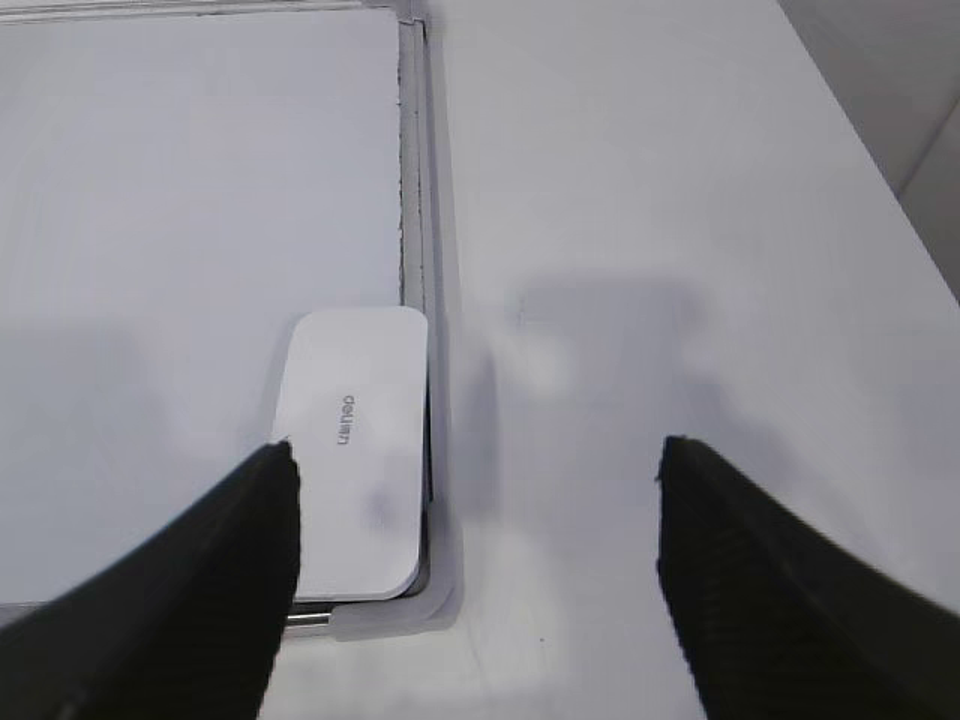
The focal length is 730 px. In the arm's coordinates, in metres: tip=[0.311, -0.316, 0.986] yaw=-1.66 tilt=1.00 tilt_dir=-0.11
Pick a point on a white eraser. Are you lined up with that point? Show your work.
White eraser: at (357, 452)
Spot straight below the gripper: (449, 670)
Error right in the image ≈ -0.036 m
Error up in the image ≈ 0.071 m
Image right, in the arm's axes = (cos(yaw), sin(yaw)) = (cos(-1.66), sin(-1.66)) = (-0.089, -0.996)
Image up, in the arm's axes = (-sin(yaw), cos(yaw)) = (0.996, -0.089)
Move = error right × image right + error up × image up = -0.036 × (-0.089, -0.996) + 0.071 × (0.996, -0.089) = (0.074, 0.030) m
Target = tip + move = (0.311, -0.316) + (0.074, 0.030) = (0.385, -0.286) m
Length of the move = √(0.074² + 0.030²) = 0.080 m
Lined up (within 0.02 m)? 0.080 ≥ 0.02, so no
